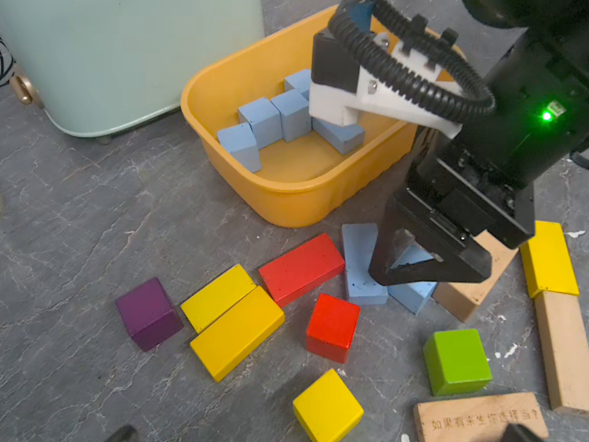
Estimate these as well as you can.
If the green cube near (459, 371) and the blue cube near (291, 104) swapped places, on which side of the blue cube near (291, 104) would the green cube near (459, 371) then be in the image, right or left? -> left
To drag the blue cube near (291, 104) away from the green cube near (459, 371), should I pull it leftward in the picture? -> yes
Would a stick that only spans the distance from the camera to the blue cube near (291, 104) be long enough to touch the green cube near (459, 371) from the camera? -> yes
If a flash went off at the camera, which object would its light reach last, the blue cube near (291, 104) or the green cube near (459, 371)? -> the blue cube
